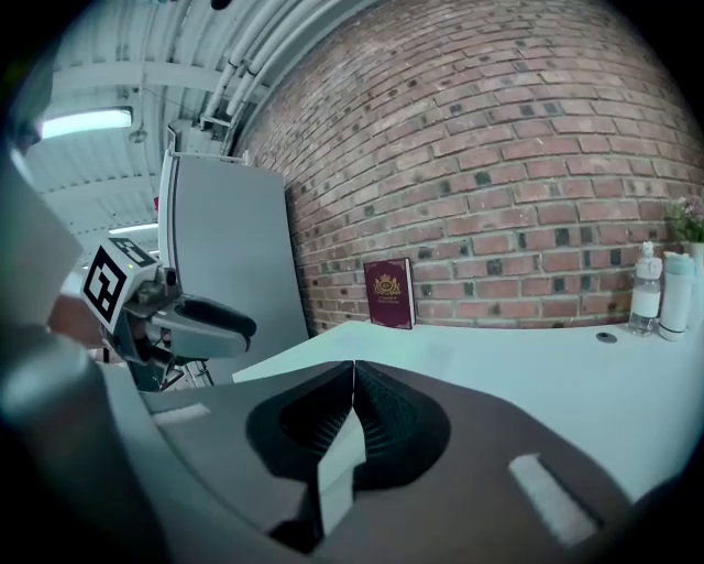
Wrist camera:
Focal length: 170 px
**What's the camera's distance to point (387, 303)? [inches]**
I'd say 20.2 inches.

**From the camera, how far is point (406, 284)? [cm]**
Somewhere near 46.4 centimetres.

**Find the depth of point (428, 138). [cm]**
37.5 centimetres or so.

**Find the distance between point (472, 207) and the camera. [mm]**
The depth is 356 millimetres.

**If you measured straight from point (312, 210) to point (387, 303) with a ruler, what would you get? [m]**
Straight line: 0.539 metres.

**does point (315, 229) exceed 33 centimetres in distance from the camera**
yes

